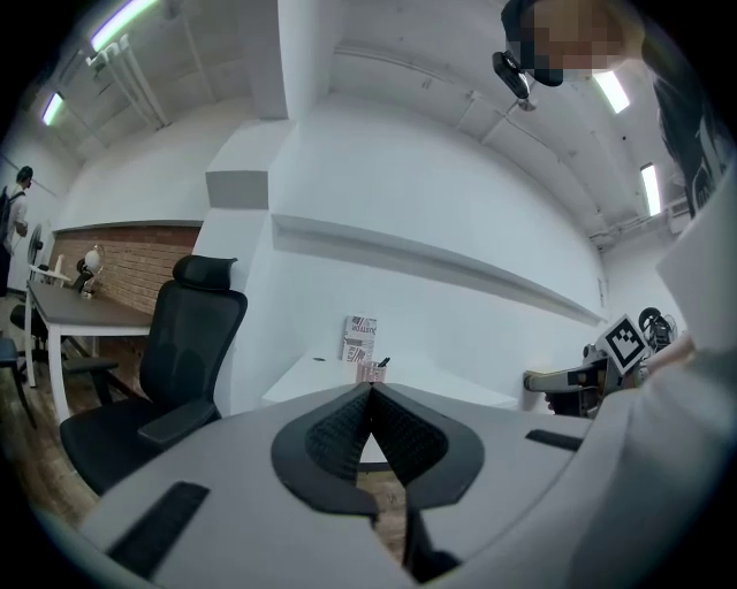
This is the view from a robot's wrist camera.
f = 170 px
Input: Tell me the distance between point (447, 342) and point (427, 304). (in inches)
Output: 11.5 in
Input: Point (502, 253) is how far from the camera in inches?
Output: 43.9 in
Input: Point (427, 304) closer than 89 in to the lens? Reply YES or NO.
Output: YES
